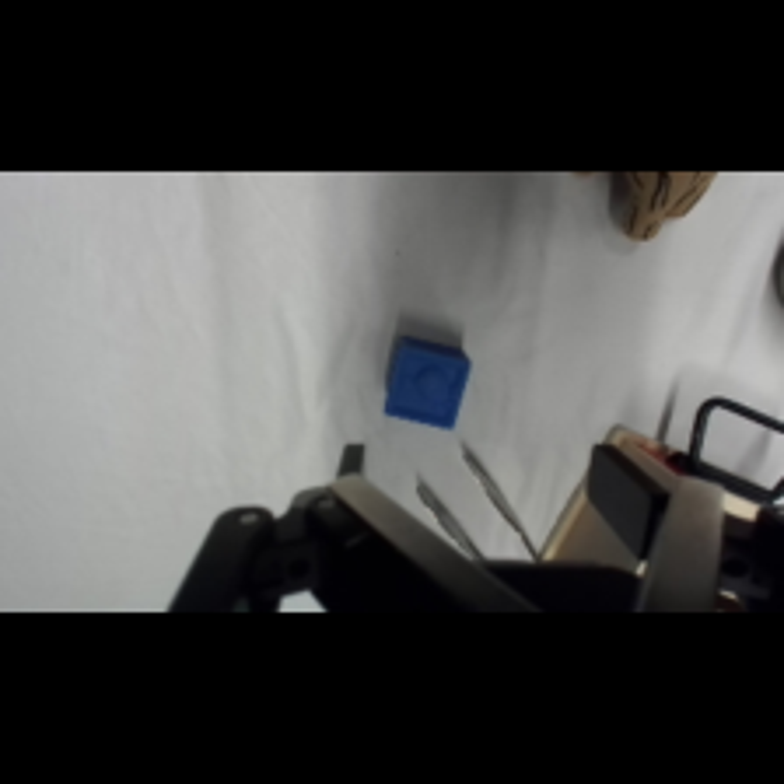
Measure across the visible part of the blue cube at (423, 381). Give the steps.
Actual span ≈ 5.6 cm
Edges: (393, 374), (464, 392)
Span in the image = √((464 − 393)² + (392 − 374)²) = 73 px
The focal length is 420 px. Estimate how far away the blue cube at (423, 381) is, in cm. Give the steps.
Distance = focal length × actual span ÷ span in the image = 420 × 5.6 ÷ 73 = 32.2 cm
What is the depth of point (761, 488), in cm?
33.5
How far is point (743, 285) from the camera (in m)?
0.34
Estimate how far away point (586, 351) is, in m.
0.36
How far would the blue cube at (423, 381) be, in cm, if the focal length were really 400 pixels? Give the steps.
Distance = focal length × actual span ÷ span in the image = 400 × 5.6 ÷ 73 = 30.7 cm
